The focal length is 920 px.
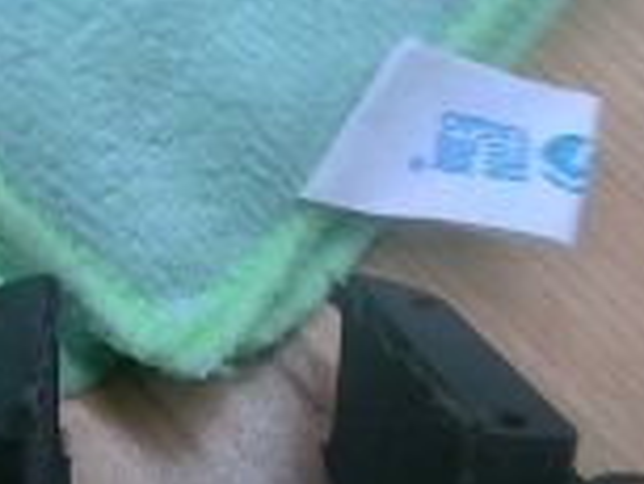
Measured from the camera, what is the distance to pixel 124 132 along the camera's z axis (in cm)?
10.5

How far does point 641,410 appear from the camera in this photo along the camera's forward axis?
122mm

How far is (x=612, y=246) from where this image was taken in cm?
13.3

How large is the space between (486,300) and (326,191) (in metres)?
0.033

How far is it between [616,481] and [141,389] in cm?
5.7

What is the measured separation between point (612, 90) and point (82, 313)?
8.5 centimetres

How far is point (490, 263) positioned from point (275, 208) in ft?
0.124

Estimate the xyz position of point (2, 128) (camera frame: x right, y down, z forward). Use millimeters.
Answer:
(-42, -15, 115)

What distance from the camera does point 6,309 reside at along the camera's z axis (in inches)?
3.25

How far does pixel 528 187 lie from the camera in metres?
0.102

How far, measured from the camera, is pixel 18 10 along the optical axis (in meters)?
0.120

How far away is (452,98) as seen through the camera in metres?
0.101

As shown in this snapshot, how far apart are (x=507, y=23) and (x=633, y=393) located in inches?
1.93

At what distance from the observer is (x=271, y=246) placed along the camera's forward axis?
10.6 centimetres

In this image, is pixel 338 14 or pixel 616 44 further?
pixel 616 44

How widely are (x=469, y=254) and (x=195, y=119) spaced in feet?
0.141

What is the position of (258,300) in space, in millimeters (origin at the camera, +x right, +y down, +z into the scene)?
(-8, 7, 112)

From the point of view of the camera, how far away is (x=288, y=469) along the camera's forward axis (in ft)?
0.359

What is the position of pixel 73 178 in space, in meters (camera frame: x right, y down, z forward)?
(-0.029, -0.008, 0.106)
